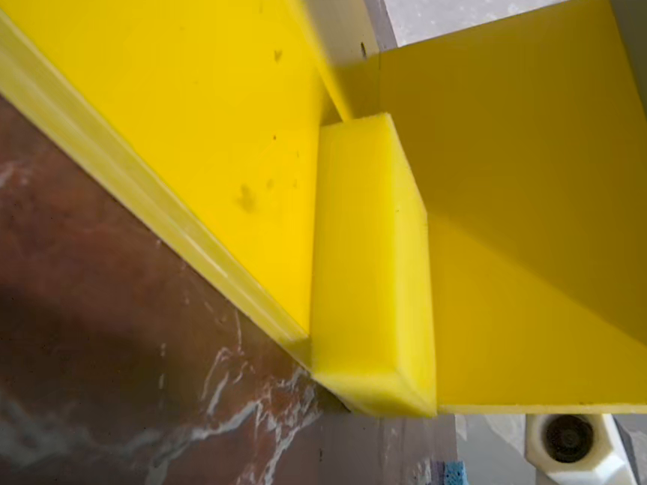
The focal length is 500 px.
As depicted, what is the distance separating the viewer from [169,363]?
0.11m

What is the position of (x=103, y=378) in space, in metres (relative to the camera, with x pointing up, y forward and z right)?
(-0.023, 0.090, -0.040)

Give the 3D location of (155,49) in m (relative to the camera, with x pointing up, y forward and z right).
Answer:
(0.035, 0.098, -0.033)

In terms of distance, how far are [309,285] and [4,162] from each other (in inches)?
3.79

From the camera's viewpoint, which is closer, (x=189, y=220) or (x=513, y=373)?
(x=189, y=220)

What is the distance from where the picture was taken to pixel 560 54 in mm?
258

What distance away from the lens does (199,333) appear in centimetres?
12.0

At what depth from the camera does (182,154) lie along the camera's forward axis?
102mm

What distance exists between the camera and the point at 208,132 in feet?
0.37

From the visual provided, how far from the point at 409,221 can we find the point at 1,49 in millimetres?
139

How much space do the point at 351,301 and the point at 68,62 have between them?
100 mm

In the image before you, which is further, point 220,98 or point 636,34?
point 636,34

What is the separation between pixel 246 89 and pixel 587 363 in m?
0.15

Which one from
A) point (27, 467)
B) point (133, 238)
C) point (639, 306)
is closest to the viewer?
point (27, 467)

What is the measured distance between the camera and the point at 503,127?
25.0 cm

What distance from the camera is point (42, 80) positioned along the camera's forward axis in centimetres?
7.5

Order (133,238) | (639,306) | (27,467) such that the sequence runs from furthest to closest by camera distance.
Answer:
(639,306) > (133,238) > (27,467)

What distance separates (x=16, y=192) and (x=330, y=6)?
17.1 centimetres

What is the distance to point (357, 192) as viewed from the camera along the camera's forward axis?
16.8cm

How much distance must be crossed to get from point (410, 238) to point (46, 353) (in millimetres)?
128

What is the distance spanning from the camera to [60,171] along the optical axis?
3.38 inches

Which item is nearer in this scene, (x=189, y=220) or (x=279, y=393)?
(x=189, y=220)

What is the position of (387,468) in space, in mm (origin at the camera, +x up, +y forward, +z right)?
(-111, 266, 33)
